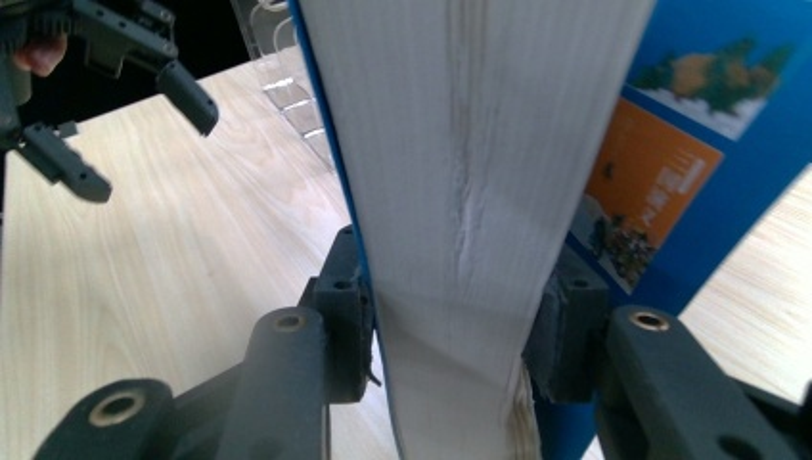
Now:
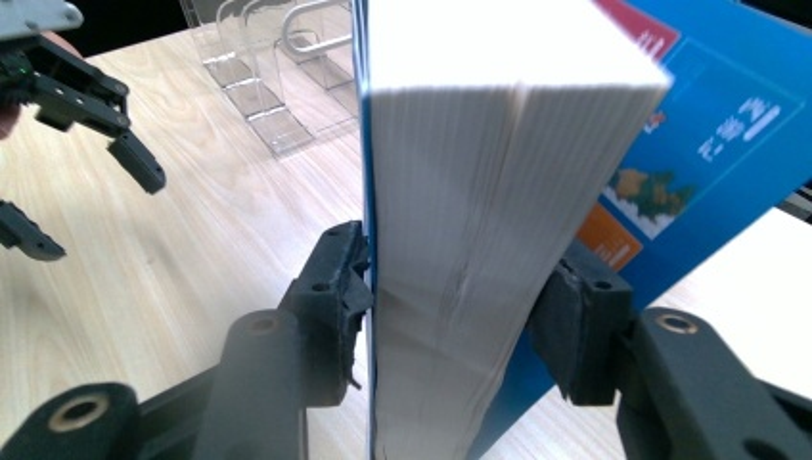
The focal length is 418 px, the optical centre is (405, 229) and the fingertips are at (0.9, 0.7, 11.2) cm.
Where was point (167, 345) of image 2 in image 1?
[224, 355]
